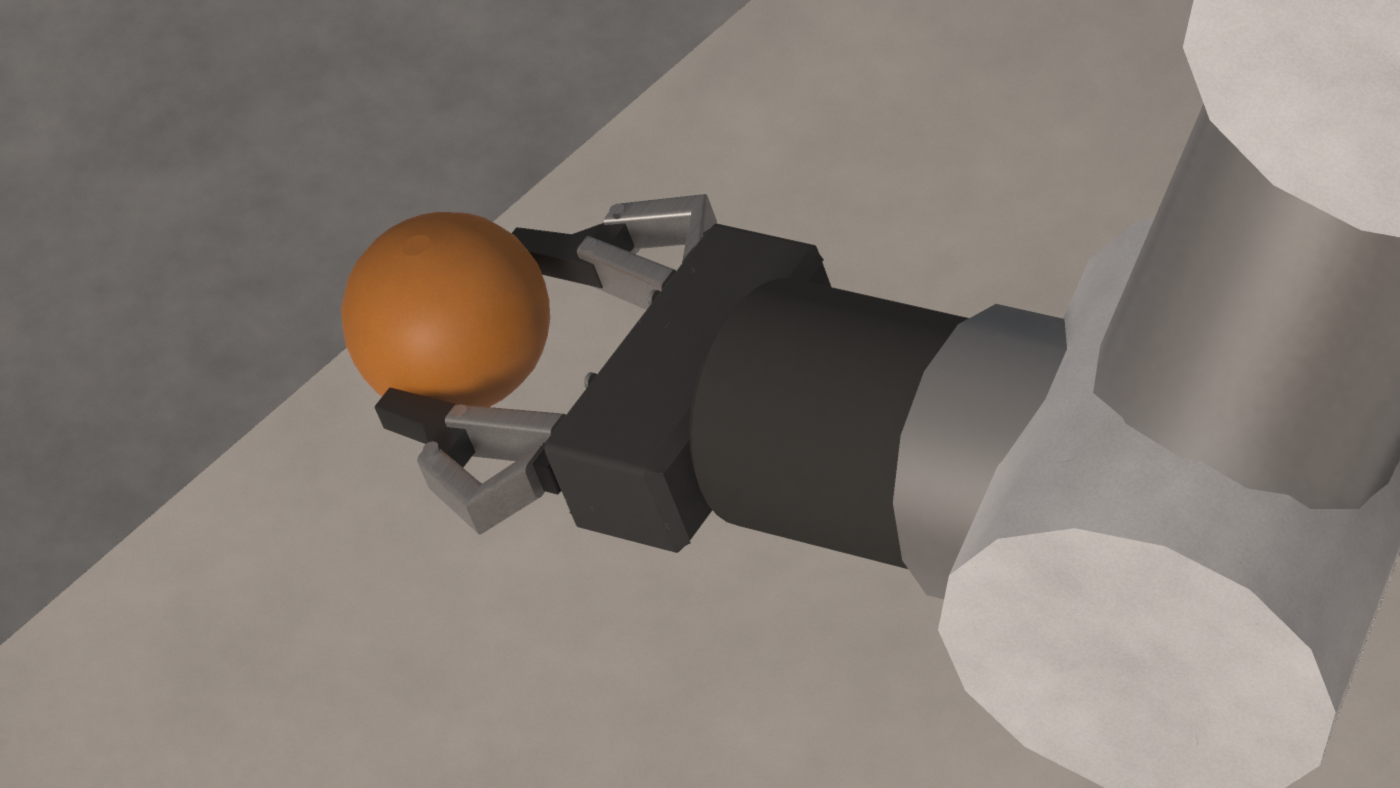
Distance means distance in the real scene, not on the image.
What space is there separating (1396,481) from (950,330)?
129 mm

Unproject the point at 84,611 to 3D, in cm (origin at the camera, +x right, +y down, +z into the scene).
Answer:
(-21.2, 7.5, 195.8)

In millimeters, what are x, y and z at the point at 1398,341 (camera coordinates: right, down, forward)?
(173, -13, 1406)

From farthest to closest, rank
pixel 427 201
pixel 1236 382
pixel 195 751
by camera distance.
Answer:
1. pixel 427 201
2. pixel 195 751
3. pixel 1236 382

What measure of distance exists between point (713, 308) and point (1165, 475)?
0.190 meters

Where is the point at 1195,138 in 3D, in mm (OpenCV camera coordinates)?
(124, -64, 1418)

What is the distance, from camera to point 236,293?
333.2cm

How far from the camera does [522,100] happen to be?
341.0cm

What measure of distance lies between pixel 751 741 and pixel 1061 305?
0.216 m

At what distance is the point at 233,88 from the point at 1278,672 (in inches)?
81.72

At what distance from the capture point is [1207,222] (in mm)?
1405

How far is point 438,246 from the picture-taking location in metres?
1.607

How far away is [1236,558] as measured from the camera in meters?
1.421

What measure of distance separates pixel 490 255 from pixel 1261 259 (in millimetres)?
289

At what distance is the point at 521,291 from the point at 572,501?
7.2 centimetres

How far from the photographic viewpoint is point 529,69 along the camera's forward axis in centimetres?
342.8

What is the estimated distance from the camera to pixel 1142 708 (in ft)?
4.819

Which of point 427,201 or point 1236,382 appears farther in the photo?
point 427,201

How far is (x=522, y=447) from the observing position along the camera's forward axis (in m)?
1.585

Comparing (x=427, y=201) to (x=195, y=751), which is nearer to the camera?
(x=195, y=751)

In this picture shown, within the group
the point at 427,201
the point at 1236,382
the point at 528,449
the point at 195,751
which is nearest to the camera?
the point at 1236,382

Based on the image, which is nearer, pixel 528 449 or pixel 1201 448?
pixel 1201 448

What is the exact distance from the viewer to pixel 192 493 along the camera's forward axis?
78.29 inches
